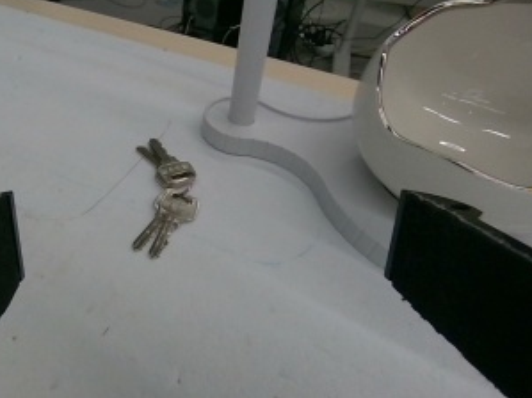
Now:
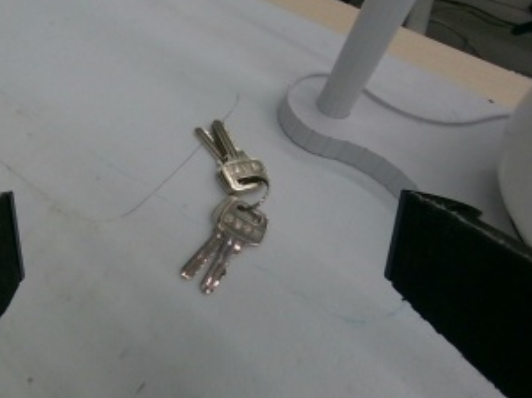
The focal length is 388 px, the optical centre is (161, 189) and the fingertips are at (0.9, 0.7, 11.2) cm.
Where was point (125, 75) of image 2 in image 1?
[77, 117]
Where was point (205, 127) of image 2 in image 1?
[145, 144]
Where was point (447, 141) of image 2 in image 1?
[331, 132]
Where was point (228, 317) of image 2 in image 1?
[172, 272]
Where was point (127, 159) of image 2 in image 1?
[83, 174]
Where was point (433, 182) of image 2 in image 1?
[321, 159]
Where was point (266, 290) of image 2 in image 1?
[201, 250]
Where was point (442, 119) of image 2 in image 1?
[324, 118]
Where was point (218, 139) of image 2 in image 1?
[154, 151]
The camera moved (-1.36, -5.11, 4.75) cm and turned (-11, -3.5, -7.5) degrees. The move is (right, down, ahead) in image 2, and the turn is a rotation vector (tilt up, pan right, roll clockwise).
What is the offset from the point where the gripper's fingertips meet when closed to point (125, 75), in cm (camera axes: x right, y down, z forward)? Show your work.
In image 1: (77, 117)
Lens distortion: small
With the camera's turn undone = (77, 117) rotated by (11, 3.5, 7.5) degrees = (113, 28)
Shift in y = 28 − 75 = -47 px
Pixels from centre = 28 − 189 = -161 px
Depth = (focal length × move down − pixels from centre × move ahead) ÷ shift = (388 × (-5.11) − (-161) × 4.75) ÷ (-47) = (-1982.68 − (-764.75)) ÷ (-47) = -1217.93 ÷ (-47) = 25.9 cm
Right of the camera = (x − centre x) × depth ÷ focal length = (125 − 161) × 25.9 ÷ 388 = -2.4 cm
Down from the camera = (y − centre y) × depth ÷ focal length = (75 − 189) × 25.9 ÷ 388 = -7.6 cm
Offset = (right, down, depth) − fingertips = (-2.4, -7.6, 25.9) − (0.9, 0.7, 11.2) = (-3.3, -8.3, 14.7) cm
Between the fingers? no
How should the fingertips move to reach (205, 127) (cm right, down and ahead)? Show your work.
In image 1: (145, 144)
Lens distortion: small
With the camera's turn undone = (145, 144) rotated by (11, 3.5, 7.5) degrees = (180, 66)
Shift in y = 66 − 127 = -61 px
Pixels from centre = 66 − 189 = -123 px
Depth = (focal length × move down − pixels from centre × move ahead) ÷ shift = (388 × (-5.11) − (-123) × 4.75) ÷ (-61) = (-1982.68 − (-584.25)) ÷ (-61) = -1398.43 ÷ (-61) = 22.9 cm
Right of the camera = (x − centre x) × depth ÷ focal length = (205 − 161) × 22.9 ÷ 388 = 2.6 cm
Down from the camera = (y − centre y) × depth ÷ focal length = (127 − 189) × 22.9 ÷ 388 = -3.7 cm
Offset = (right, down, depth) − fingertips = (2.6, -3.7, 22.9) − (0.9, 0.7, 11.2) = (1.7, -4.4, 11.7) cm
Between the fingers? no
